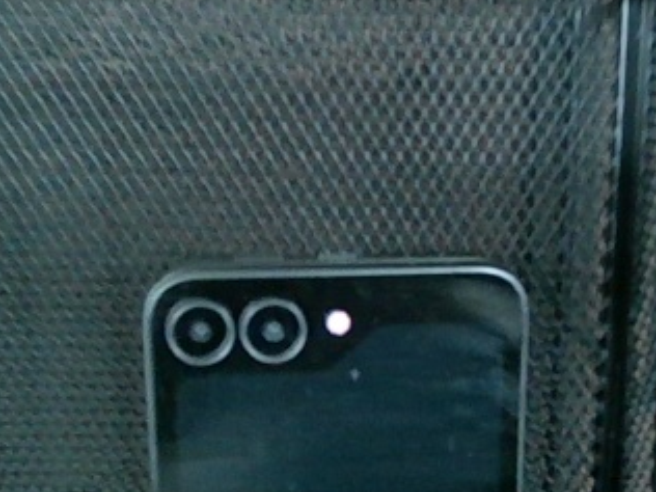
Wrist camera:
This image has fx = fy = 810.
Can you tell how far the squarish black phone @ [339, 466] is from the camera? Measure in mm. Roughly is fine.
About 182 mm
For the point at [358, 403] and the point at [123, 3], whose distance to the camera is larger?
The point at [123, 3]
how far the squarish black phone @ [339, 466] from the point at [397, 254]
Measure in mm. Roughly is fine.
About 114 mm
Can you see whether the point at [432, 117] or the point at [177, 287] is farther from the camera?
The point at [432, 117]
How far away does the point at [372, 181] sit from the point where this was shot? Measure in mm. Roughly is fine.
About 278 mm
